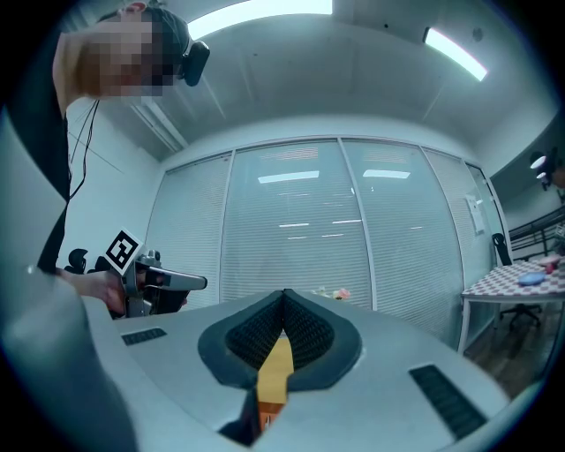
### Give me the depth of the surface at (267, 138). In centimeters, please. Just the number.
126.2

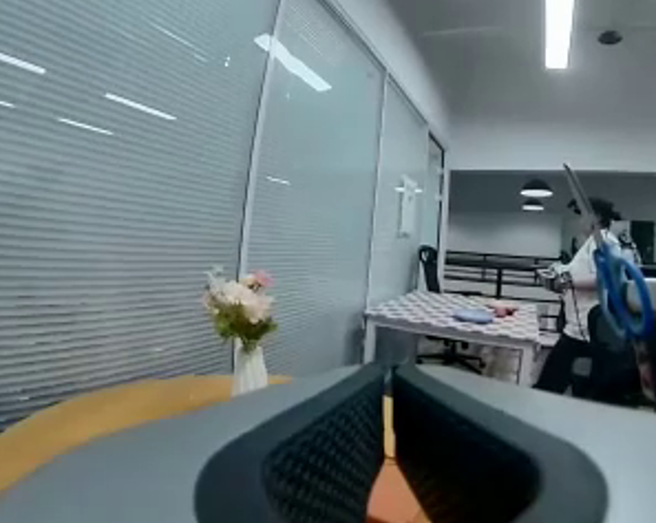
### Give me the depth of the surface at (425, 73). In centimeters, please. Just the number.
277.0

